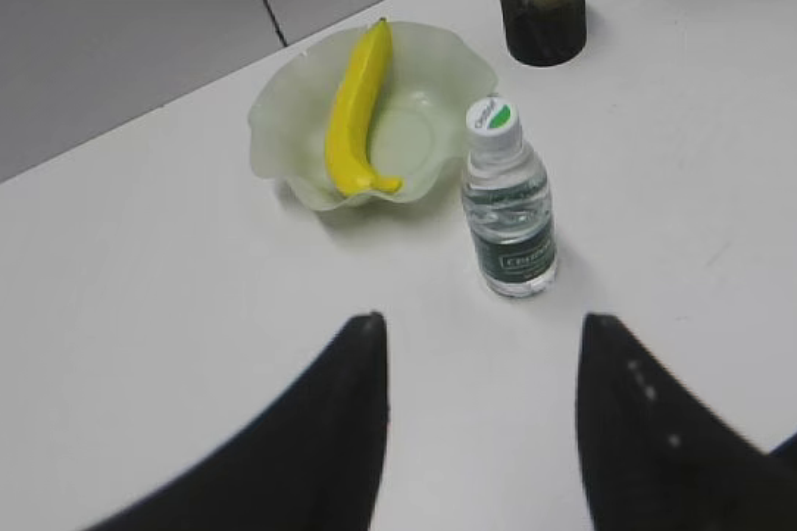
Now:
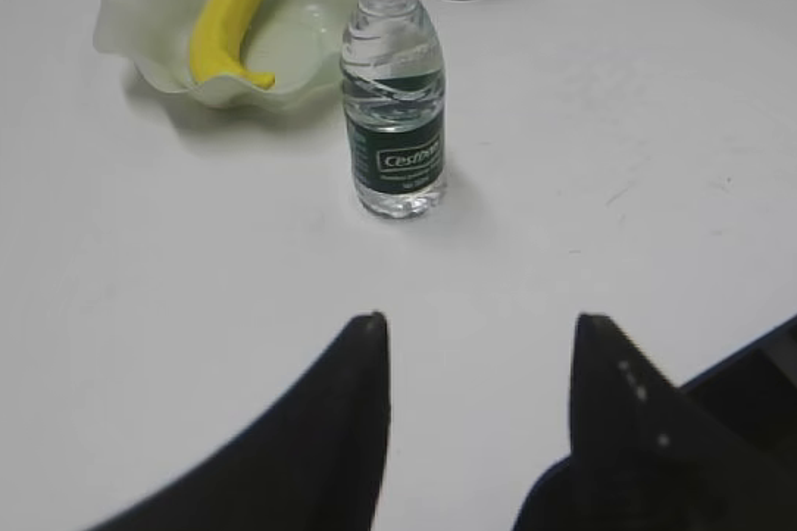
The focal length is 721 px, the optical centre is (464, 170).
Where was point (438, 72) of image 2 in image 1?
[544, 194]
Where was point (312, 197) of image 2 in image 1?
[446, 283]
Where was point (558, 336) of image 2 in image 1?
hidden
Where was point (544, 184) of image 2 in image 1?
[646, 252]
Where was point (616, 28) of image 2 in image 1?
[699, 78]
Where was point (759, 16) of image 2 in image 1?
out of view
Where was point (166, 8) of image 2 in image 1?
[300, 116]
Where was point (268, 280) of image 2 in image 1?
[422, 364]
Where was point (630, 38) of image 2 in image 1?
[713, 88]
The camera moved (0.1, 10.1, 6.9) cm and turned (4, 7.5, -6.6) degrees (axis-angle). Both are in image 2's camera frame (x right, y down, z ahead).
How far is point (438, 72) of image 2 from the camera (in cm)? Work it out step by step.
In image 1: (544, 194)
Lens distortion: small
With the camera's turn undone = (544, 194) rotated by (-4, -7.5, 6.6) degrees = (443, 248)
Shift in y = 248 - 72 = 176 px
Pixels from centre = 248 - 170 = 78 px
Depth = (focal length * move down - pixels from centre * move ahead) / shift = (721 * 10.1 - 78 * 6.9) / 176 = (7282.1 - 538.2) / 176 = 6743.9 / 176 = 38.3 cm
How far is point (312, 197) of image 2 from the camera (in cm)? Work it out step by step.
In image 1: (446, 283)
Lens distortion: small
With the camera's turn undone = (446, 283) rotated by (-4, -7.5, 6.6) degrees = (334, 329)
Shift in y = 329 - 197 = 132 px
Pixels from centre = 329 - 170 = 159 px
Depth = (focal length * move down - pixels from centre * move ahead) / shift = (721 * 10.1 - 159 * 6.9) / 132 = (7282.1 - 1097.1) / 132 = 6185 / 132 = 46.9 cm
